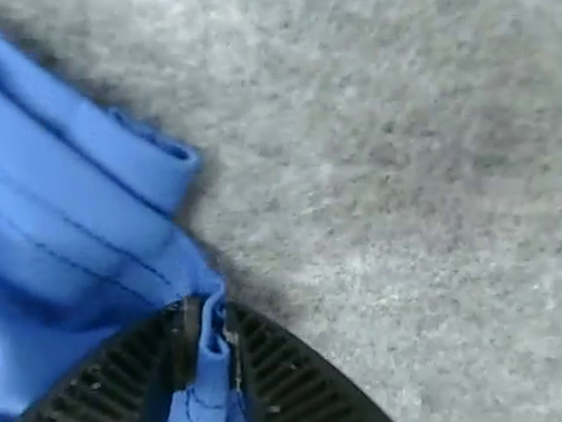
The scene depth at the point at [389, 82] is 11.8 cm.
Comparing how far the point at [492, 96] and the point at [453, 387] are from the camera, the farther is the point at [453, 387].
Checking the point at [539, 329] against the point at [194, 166], the farther from the camera turns out to be the point at [539, 329].
The scene depth at the point at [471, 78] is 12.0 cm.
The segment joining the point at [397, 199] and the point at [453, 387] has a length of 6.6 cm.
Looking through the camera, the point at [397, 199] is about 13.3 cm away.
